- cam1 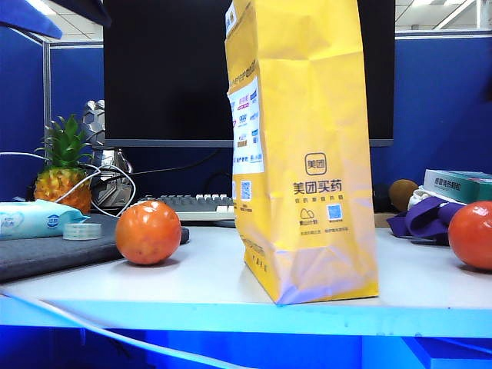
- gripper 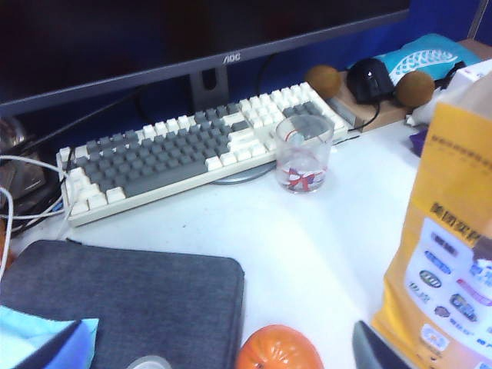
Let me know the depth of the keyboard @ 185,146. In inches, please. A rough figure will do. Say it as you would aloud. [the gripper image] twenty-one inches
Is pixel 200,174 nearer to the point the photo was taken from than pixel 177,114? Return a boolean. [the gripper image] true
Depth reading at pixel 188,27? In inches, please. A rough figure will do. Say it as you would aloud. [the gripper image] sixteen inches
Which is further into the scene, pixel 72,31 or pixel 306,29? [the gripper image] pixel 306,29
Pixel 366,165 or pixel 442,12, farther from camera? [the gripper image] pixel 442,12
